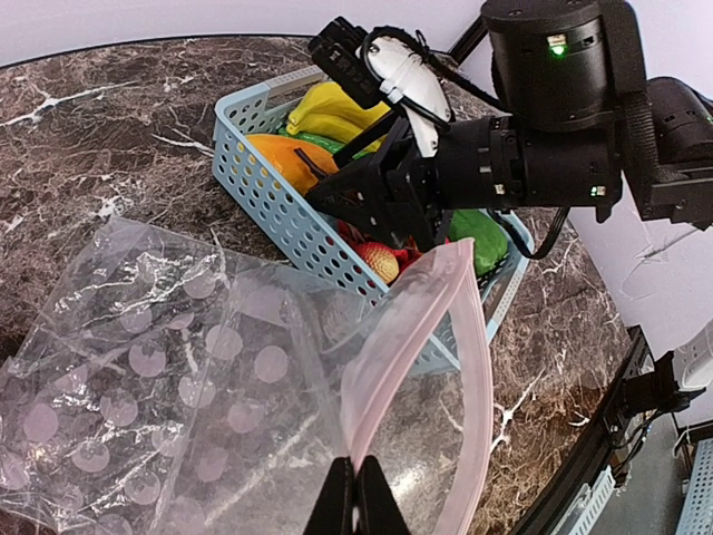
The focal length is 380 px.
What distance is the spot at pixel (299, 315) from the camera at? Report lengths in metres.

0.320

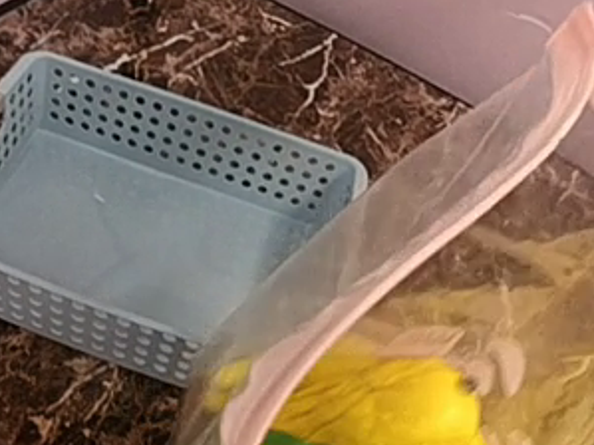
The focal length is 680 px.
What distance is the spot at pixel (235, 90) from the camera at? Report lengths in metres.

0.696

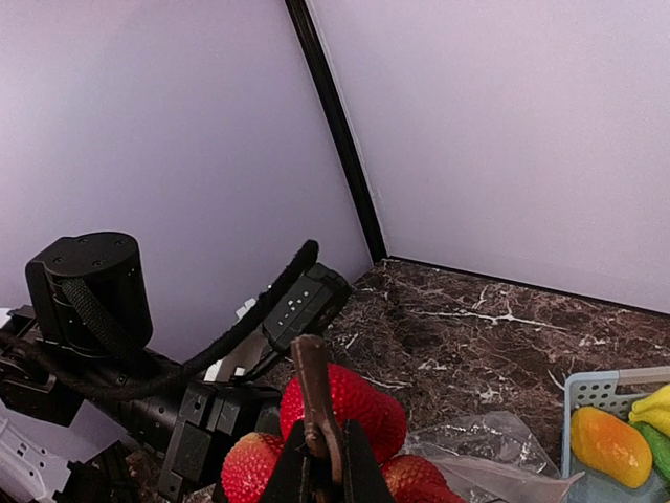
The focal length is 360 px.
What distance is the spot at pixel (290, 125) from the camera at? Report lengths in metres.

0.702

